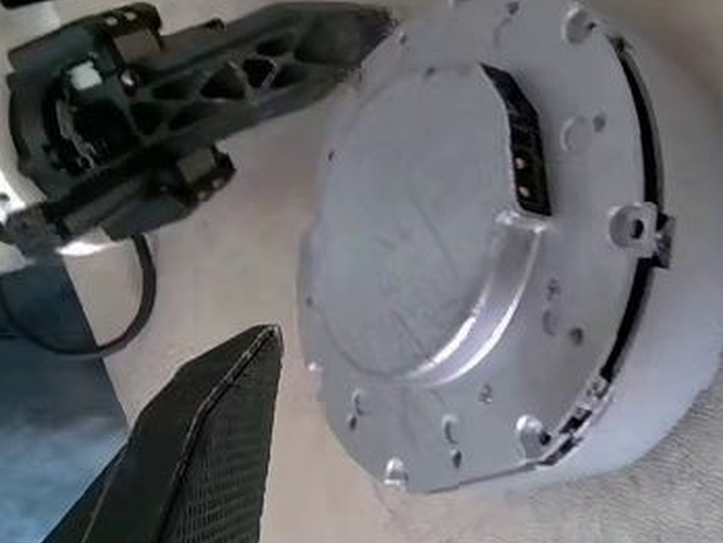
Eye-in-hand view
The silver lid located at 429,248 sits 15 cm from the camera.
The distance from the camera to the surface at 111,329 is 37 cm.
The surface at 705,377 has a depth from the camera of 13 cm.
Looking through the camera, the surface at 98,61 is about 20 cm away.
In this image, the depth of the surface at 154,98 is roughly 20 cm.
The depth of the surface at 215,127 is 21 cm.
